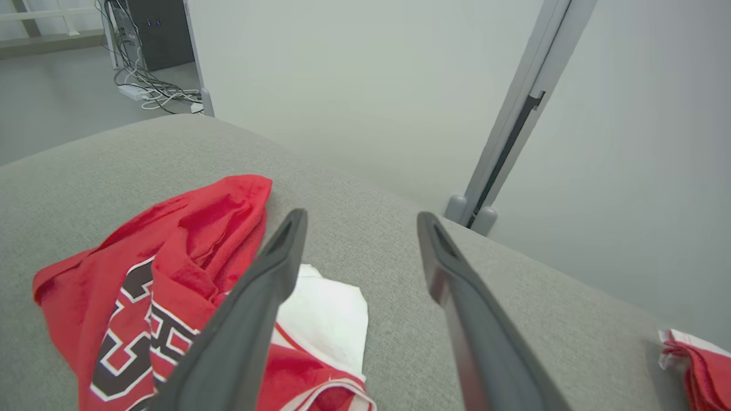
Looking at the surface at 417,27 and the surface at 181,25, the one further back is the surface at 181,25.
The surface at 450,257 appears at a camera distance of 8 cm.
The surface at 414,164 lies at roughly 67 cm from the camera.
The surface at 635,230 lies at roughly 48 cm from the camera.
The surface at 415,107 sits 60 cm from the camera.
